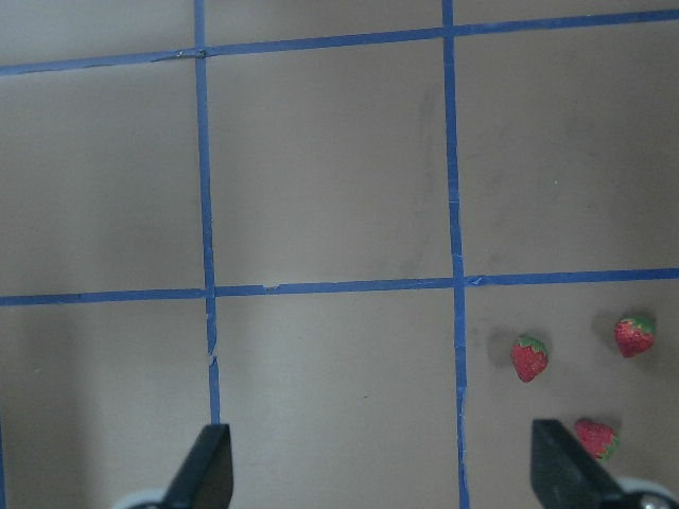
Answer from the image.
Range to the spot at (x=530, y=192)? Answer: 460 mm
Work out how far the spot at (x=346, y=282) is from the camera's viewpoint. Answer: 477 mm
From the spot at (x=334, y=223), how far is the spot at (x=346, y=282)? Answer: 59 mm
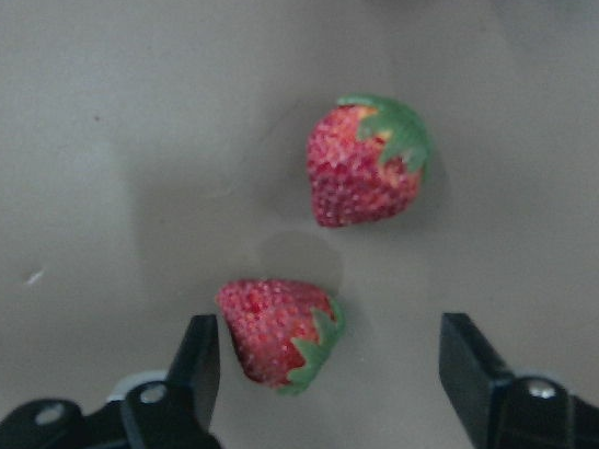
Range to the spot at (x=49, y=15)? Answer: 122 mm
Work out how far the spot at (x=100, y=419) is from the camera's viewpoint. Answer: 106 mm
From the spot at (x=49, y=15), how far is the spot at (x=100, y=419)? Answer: 94 mm
